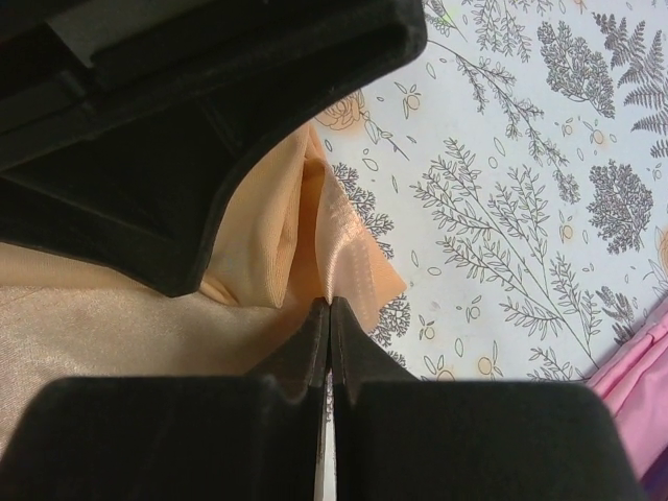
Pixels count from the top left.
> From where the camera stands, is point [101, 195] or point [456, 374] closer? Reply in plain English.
Point [101, 195] is closest.
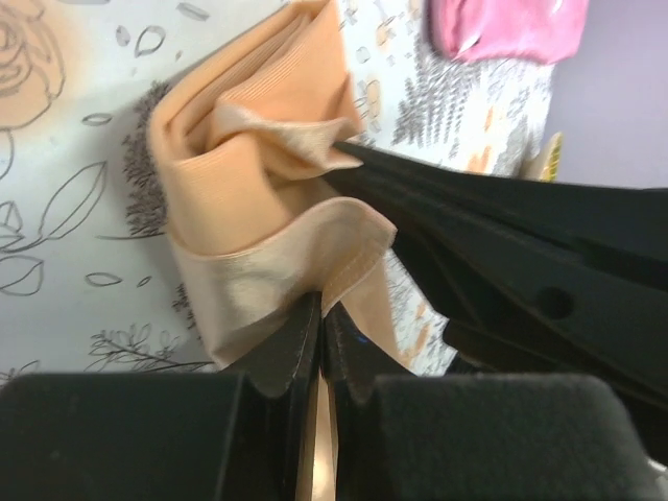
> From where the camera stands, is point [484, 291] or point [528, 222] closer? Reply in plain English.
Point [528, 222] is closest.
